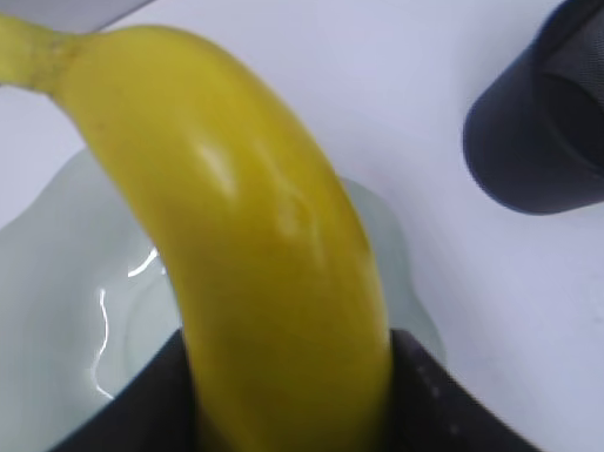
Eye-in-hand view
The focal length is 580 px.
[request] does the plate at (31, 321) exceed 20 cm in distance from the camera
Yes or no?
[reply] yes
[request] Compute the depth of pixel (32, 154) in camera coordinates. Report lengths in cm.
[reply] 31.5 cm.
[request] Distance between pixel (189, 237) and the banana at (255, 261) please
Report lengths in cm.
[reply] The distance is about 1.1 cm.
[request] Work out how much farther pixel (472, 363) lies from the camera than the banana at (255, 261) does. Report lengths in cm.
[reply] 22.5 cm more distance.
